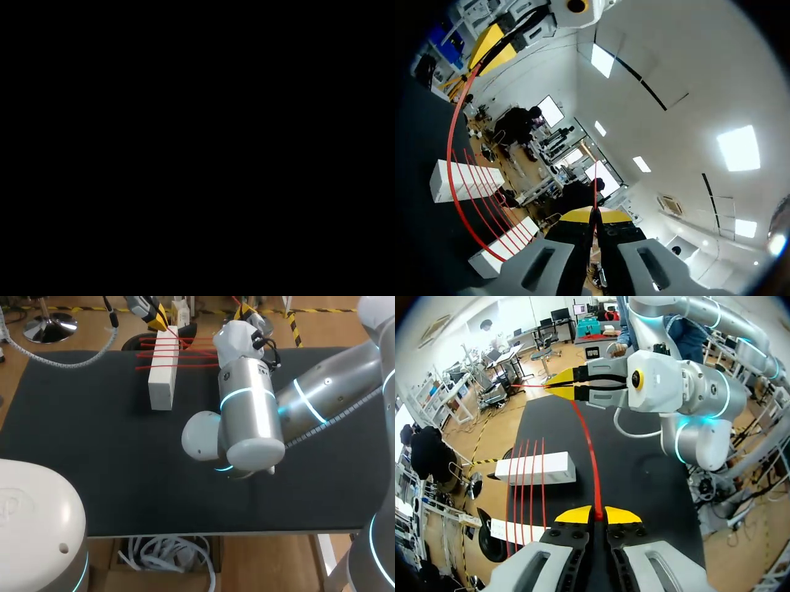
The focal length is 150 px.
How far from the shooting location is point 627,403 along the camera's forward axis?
21.0 cm

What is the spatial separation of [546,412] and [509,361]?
2.595 m

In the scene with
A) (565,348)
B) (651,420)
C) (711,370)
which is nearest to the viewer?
(711,370)

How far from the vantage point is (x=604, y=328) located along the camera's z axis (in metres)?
1.613

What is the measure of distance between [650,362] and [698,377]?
9.2cm

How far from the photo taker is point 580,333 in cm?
140.2

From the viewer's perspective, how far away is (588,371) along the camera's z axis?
0.192m

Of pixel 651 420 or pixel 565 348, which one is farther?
pixel 565 348

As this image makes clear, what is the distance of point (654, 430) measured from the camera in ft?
1.882

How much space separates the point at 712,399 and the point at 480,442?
8.337ft

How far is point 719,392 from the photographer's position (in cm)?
15.1

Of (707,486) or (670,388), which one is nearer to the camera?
(670,388)

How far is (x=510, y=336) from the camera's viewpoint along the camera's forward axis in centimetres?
321.4

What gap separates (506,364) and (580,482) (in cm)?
304.6

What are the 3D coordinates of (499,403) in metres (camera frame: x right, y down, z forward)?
(-1.696, -0.719, 2.156)

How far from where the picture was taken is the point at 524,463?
1.406 feet

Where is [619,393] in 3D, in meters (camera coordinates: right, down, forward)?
(0.039, -0.075, 0.205)

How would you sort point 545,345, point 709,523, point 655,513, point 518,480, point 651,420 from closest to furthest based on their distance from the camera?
point 655,513 → point 518,480 → point 651,420 → point 709,523 → point 545,345

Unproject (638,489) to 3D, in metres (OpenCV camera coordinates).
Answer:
(0.151, 0.151, 0.453)

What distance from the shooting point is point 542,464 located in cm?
42.1

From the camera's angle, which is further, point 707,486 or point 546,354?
point 546,354

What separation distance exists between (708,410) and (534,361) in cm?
389.6

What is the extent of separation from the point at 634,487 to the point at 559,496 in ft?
0.844
